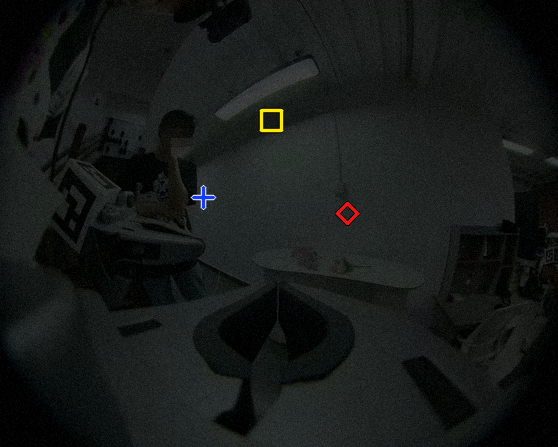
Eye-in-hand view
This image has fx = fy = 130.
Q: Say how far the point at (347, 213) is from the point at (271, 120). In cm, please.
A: 155
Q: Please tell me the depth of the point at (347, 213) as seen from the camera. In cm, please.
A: 109
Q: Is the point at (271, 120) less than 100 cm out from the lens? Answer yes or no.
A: No.
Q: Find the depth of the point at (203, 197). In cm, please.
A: 250
